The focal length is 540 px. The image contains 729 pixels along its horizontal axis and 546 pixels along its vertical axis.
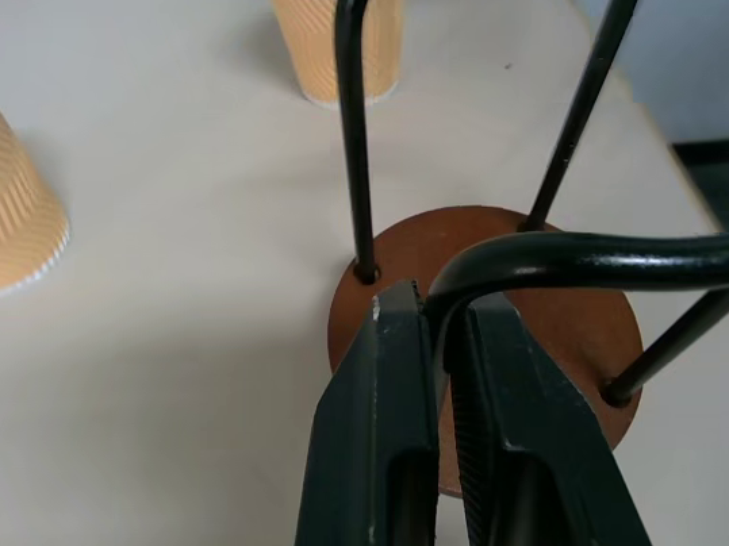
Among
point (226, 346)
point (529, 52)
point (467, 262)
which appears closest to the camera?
point (467, 262)

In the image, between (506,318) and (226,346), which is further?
(226,346)

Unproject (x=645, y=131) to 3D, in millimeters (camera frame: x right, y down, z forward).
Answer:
(137, -69, 253)

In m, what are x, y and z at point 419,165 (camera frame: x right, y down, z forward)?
(0.026, -0.051, 0.252)

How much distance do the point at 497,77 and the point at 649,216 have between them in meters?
0.112

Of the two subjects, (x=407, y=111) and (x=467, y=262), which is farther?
(x=407, y=111)

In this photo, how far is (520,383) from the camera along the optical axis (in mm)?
67

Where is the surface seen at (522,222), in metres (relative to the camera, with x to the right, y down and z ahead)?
(0.058, -0.019, 0.195)

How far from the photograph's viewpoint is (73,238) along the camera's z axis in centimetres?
24.8

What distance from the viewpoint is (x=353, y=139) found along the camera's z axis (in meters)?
0.127

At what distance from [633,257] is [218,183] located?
22.5cm

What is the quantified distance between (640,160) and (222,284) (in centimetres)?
19.8

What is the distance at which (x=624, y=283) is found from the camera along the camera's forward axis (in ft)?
0.204

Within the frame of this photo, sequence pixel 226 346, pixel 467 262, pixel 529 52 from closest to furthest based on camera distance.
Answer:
pixel 467 262, pixel 226 346, pixel 529 52

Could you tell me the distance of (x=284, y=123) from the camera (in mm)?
275

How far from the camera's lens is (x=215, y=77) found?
0.300m

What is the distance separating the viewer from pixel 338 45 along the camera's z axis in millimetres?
109

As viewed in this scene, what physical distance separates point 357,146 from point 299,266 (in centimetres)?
10.5

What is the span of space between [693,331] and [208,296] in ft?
0.579

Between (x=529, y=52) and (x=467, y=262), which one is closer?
(x=467, y=262)

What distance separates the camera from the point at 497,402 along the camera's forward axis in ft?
0.212

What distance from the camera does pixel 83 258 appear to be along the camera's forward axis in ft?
0.792

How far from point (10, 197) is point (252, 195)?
0.097 meters
